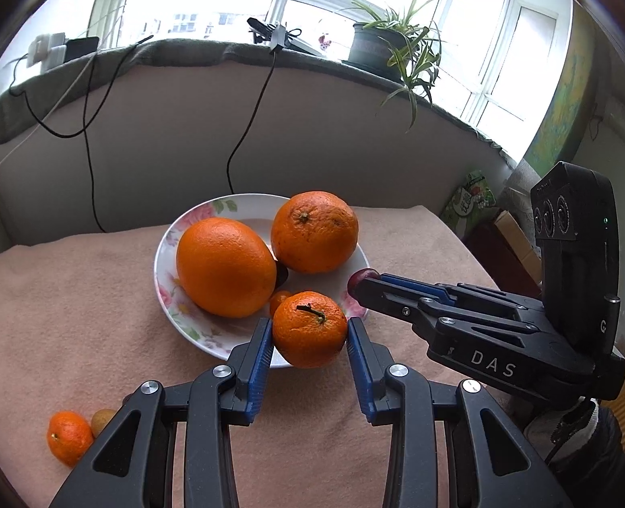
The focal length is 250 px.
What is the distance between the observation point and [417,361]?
0.19m

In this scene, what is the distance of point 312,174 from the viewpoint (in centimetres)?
44.0

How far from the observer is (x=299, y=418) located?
139mm

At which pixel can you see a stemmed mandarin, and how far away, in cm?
[309,328], 10.1 cm

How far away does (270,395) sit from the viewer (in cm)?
14.6

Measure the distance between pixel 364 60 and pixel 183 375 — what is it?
56.1 cm

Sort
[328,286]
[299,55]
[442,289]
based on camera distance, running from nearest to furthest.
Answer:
[442,289], [328,286], [299,55]

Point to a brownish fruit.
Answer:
[102,420]

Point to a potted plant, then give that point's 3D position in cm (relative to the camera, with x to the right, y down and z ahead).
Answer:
(376, 53), at (12.5, -39.4, 35.6)

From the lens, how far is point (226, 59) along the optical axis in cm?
23.4

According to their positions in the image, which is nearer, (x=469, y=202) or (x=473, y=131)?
(x=473, y=131)

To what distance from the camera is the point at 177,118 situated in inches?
10.40

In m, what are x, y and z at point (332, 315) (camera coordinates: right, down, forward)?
(0.009, 0.028, 0.108)

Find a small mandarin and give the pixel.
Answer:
(69, 438)

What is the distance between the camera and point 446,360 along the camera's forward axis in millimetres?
87

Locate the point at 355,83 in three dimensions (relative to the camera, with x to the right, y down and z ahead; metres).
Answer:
(0.073, -0.286, 0.340)

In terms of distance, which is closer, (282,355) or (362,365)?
(362,365)

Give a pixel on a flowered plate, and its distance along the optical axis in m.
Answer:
(203,335), 0.137 m

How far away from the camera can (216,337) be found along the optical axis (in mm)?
143

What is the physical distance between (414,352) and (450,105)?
75.73 inches

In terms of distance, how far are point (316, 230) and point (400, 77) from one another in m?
0.44

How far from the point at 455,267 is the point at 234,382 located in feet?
1.10

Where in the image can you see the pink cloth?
(74, 315)
